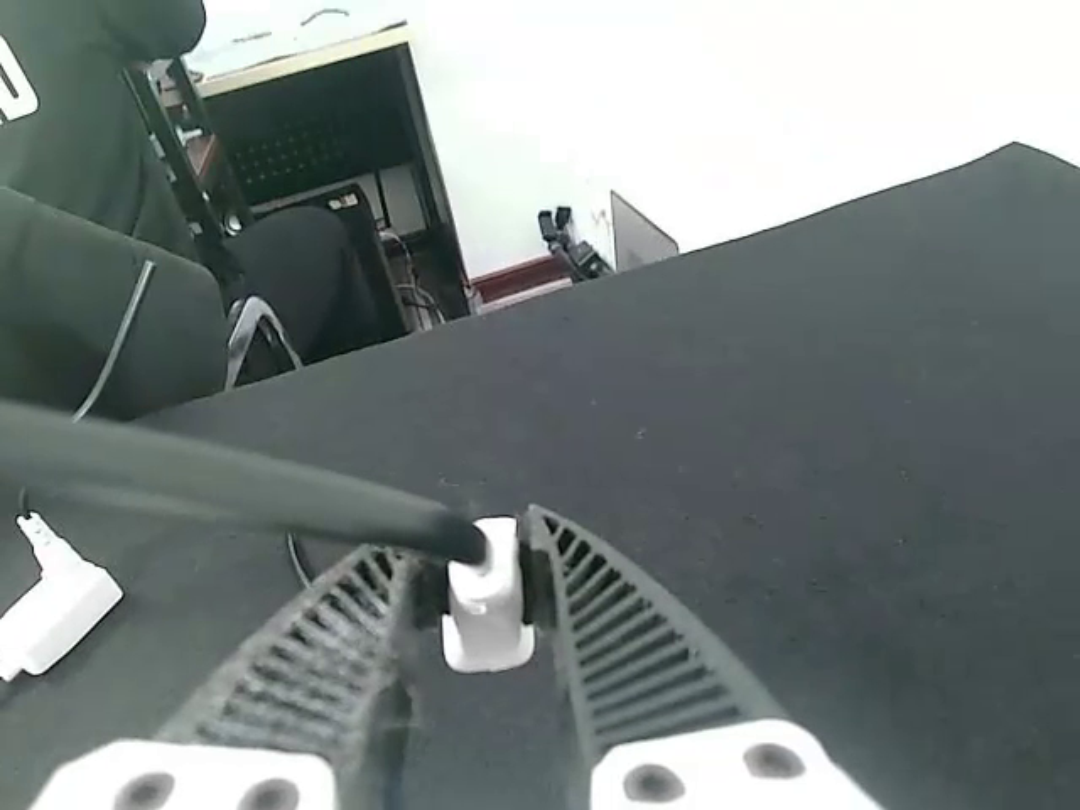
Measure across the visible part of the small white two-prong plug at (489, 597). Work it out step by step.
Actual size ≈ 2.5 cm
Edge pixels: (489, 518), (489, 672)
Size in pixels = 672 - 518 = 154 px
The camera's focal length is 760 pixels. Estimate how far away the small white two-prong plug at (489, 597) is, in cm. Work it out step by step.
Depth = focal length * actual size / size in pixels = 760 * 2.5 / 154 = 12.3 cm
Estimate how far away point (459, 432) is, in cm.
38.9
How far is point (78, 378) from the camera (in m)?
0.493
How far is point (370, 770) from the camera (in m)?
0.083
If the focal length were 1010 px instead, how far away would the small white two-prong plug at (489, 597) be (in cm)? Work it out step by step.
Depth = focal length * actual size / size in pixels = 1010 * 2.5 / 154 = 16.4 cm
